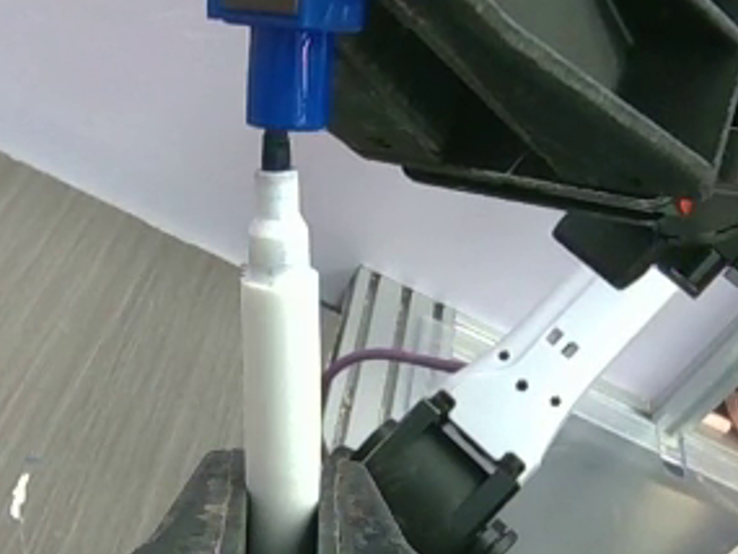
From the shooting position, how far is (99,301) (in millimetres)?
687

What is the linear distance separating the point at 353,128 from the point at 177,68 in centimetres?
63.0

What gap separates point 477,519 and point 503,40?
412mm

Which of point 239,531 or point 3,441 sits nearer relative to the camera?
point 239,531

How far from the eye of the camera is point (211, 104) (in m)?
0.783

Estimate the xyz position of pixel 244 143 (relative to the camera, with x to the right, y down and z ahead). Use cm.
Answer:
(-9.8, -10.3, 79.8)

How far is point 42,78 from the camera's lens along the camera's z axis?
2.570 ft

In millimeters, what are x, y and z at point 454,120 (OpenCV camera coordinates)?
(13, -24, 163)

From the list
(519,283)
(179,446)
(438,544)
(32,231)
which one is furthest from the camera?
(519,283)

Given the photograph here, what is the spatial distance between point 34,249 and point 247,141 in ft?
0.625

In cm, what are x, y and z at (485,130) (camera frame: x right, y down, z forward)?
(1.8, -2.3, 16.4)

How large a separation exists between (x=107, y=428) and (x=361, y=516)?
1.722 feet

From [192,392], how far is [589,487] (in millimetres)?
318

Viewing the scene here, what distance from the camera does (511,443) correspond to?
50.9 centimetres

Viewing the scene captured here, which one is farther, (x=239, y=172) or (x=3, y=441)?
(x=239, y=172)

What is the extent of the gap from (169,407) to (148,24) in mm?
291

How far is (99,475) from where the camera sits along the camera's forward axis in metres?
0.582

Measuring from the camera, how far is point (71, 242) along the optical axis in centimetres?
71.8

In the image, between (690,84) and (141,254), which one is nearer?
(690,84)

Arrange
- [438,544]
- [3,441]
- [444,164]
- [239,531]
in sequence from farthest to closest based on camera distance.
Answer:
1. [3,441]
2. [438,544]
3. [444,164]
4. [239,531]

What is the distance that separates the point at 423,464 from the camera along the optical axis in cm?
50.9

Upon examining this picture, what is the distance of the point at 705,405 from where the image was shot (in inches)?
34.08

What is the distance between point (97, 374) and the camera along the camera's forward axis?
638mm
